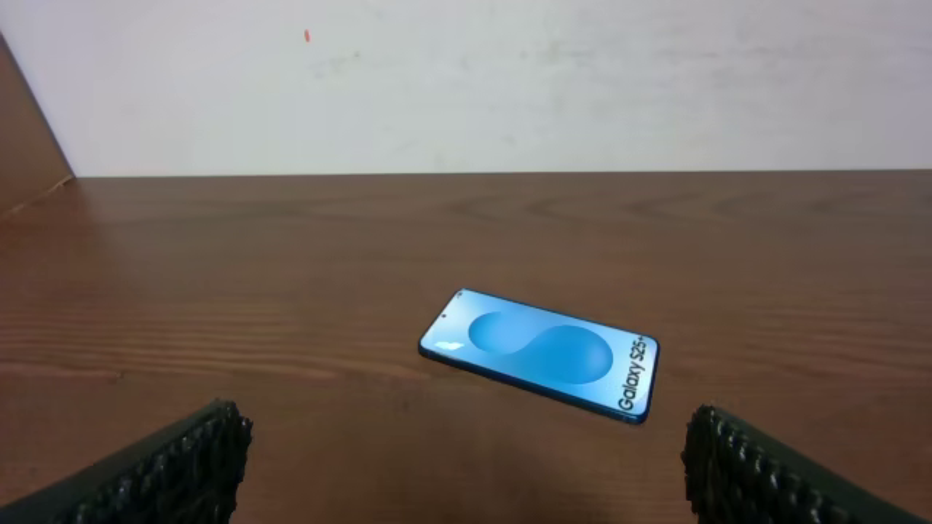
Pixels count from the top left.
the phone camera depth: 12.5 inches.
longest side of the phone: 6.1 inches.
